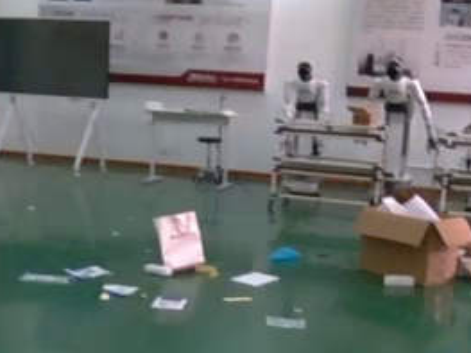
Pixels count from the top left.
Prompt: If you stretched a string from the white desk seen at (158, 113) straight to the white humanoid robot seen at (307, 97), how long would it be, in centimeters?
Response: 165.2

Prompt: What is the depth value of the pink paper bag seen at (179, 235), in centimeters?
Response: 428.4

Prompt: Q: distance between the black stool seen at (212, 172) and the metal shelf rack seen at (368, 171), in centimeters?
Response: 180.0

